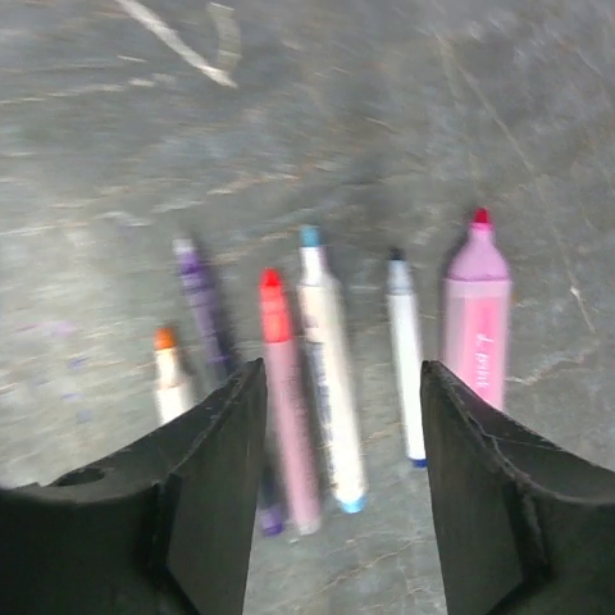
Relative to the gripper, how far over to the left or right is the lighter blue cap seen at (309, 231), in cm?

1.3 centimeters to the left.

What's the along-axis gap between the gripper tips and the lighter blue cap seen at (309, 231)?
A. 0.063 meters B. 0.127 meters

A

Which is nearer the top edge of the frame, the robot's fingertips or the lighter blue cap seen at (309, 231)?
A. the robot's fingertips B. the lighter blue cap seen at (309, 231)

B

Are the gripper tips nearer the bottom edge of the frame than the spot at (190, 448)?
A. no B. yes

A

